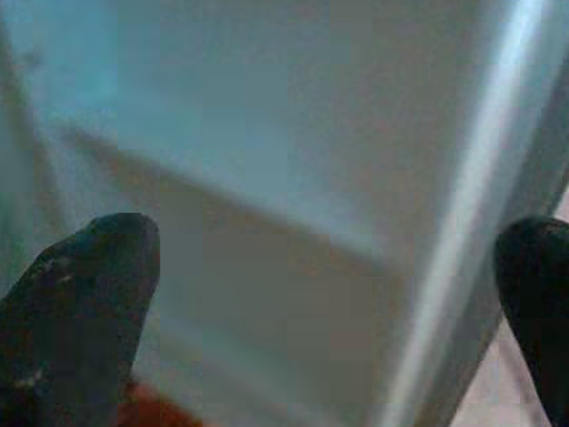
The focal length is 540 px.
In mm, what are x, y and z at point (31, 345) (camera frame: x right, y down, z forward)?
(-29, 15, 62)

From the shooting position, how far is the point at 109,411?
8.0 centimetres

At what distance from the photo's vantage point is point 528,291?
3.58 inches

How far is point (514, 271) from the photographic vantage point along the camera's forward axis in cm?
9.6

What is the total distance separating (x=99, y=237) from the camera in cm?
8.5

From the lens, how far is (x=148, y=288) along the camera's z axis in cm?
10.2

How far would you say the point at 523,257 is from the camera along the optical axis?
3.70 inches

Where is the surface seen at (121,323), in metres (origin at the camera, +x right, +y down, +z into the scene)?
(-0.025, 0.017, 0.083)

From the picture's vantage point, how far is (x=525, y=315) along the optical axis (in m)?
0.092

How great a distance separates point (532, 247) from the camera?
92 millimetres

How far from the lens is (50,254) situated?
0.080 meters
